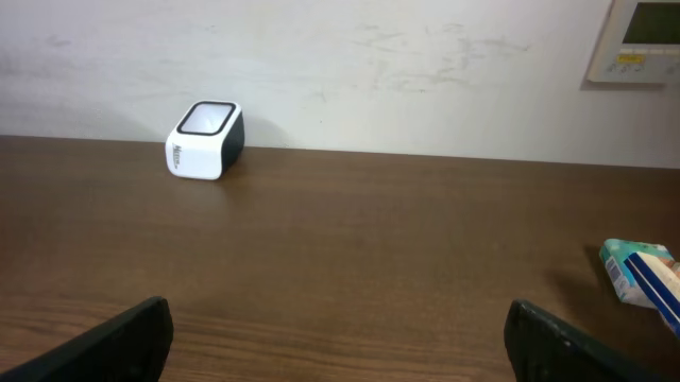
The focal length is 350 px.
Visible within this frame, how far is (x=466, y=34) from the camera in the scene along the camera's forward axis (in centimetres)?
52.4

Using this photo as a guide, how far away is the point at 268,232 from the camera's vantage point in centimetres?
41.2

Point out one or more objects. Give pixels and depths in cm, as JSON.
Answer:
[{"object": "white wall panel", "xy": [638, 37], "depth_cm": 49.7}]

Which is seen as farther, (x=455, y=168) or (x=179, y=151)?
(x=455, y=168)

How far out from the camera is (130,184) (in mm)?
511

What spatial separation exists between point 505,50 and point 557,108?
13.6cm

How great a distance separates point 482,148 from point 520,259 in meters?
0.281

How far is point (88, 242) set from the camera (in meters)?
0.389

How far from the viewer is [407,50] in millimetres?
542

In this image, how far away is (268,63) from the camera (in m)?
0.572

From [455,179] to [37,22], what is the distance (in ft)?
2.422

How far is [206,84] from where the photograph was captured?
598 mm

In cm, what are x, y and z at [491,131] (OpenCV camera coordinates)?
(26.6, -10.1, 59.2)

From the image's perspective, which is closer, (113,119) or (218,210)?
(218,210)

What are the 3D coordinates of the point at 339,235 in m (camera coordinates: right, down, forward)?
(0.003, 0.054, 0.412)

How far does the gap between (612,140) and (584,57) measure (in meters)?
0.159

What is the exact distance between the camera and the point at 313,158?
606 millimetres

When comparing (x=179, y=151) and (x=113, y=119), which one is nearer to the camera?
(x=179, y=151)
